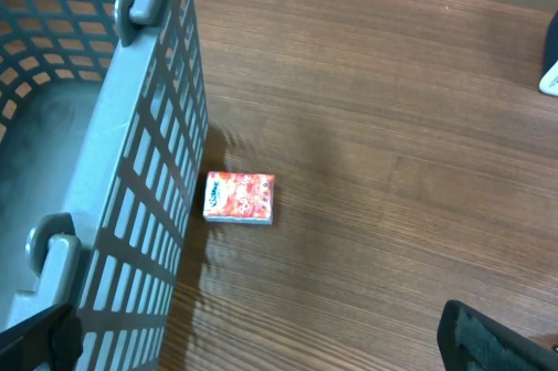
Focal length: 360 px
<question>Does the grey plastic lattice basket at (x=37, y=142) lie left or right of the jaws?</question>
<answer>Left</answer>
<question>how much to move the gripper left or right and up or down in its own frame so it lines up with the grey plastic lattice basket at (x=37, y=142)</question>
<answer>Left by 10.2 inches, down by 2.2 inches</answer>
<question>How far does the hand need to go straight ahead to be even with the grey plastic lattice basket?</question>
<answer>12.8 inches</answer>
